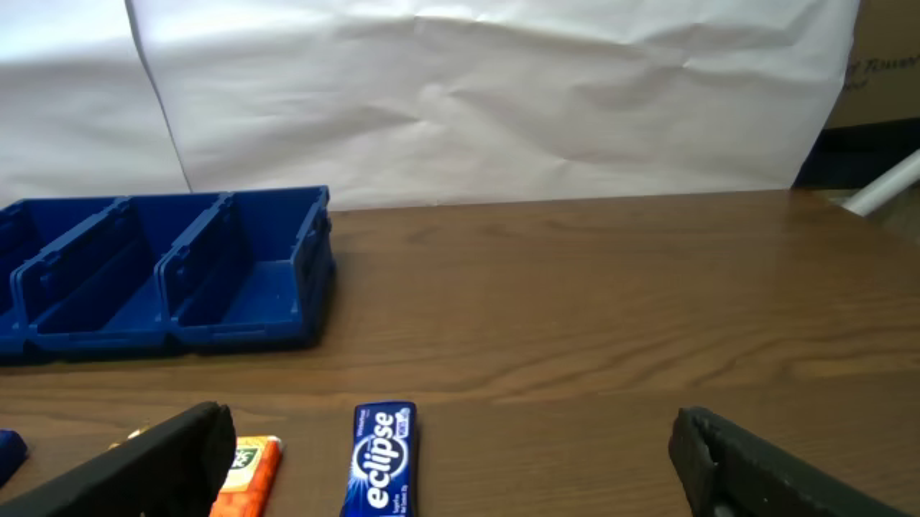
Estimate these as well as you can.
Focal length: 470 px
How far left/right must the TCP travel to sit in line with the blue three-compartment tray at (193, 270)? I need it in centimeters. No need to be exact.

Probably 22 cm left.

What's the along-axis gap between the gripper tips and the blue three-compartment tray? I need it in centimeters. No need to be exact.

About 25 cm, forward only.

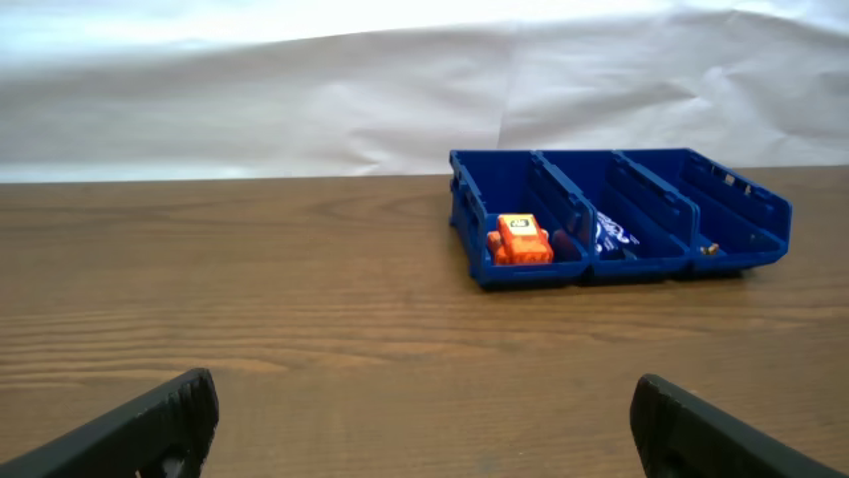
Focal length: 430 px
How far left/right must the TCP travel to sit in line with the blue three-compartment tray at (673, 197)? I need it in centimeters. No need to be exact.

Probably 22 cm right.

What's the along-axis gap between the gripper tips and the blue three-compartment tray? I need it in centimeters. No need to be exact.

About 32 cm, forward only.

